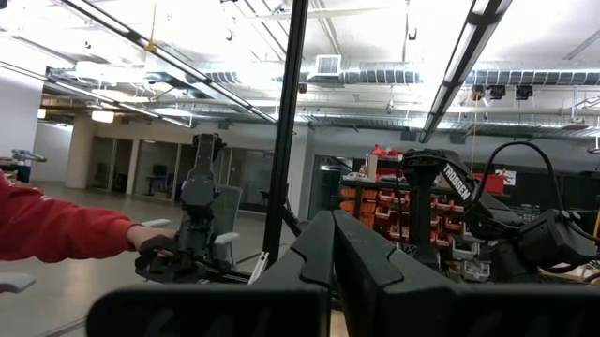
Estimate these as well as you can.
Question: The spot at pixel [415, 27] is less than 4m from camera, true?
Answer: yes

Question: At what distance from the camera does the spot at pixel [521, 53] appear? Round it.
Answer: Somewhere near 3.5m.

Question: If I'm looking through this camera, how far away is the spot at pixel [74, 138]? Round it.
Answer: Depth: 5.6m.

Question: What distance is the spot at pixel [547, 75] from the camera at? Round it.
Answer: It's 3.5m away.

